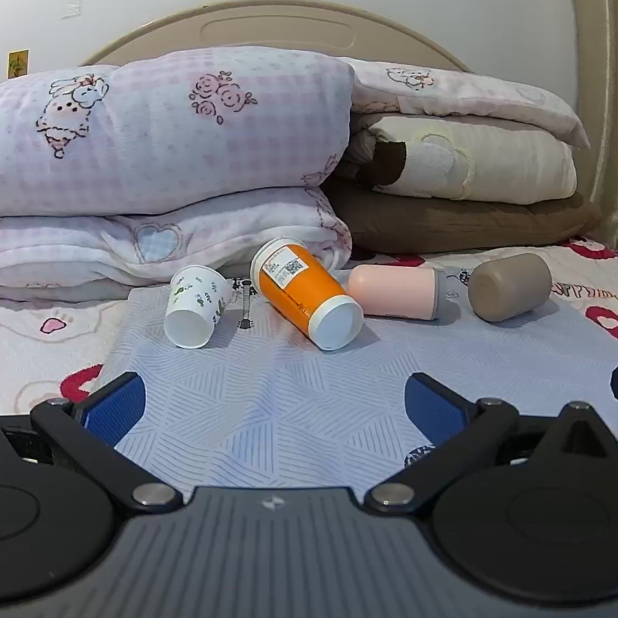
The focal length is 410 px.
[request] Not the pixel distance, the real one: how far is the pink cup at (406, 292) from the orange cup at (288, 275)?
[reply] 13.6 centimetres
[request] How wide is the small white printed paper cup at (200, 292) from the gripper's point of view?
[reply] 5.9 centimetres
[request] Do you know how wide the orange cup at (288, 275) is?
[reply] 6.6 centimetres
[request] Estimate the camera's range to the orange cup at (288, 275).
[reply] 44.1 centimetres
